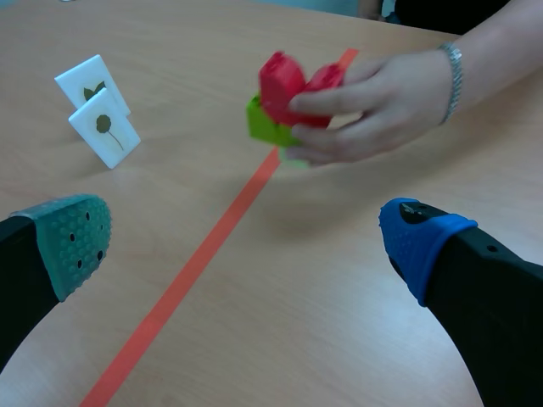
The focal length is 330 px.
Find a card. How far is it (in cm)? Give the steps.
Position in the image: (100, 123)
Edge pixels: (89, 144), (123, 114)
Span in the image = √((123 − 89)² + (144 − 114)²) = 45 px
Actual span ≈ 5.7 cm
Depth = focal length × actual span / span in the image = 330 × 5.7 / 45 = 41.8 cm
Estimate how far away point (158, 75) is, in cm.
54.6
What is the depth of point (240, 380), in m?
0.276
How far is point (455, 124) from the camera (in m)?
0.424
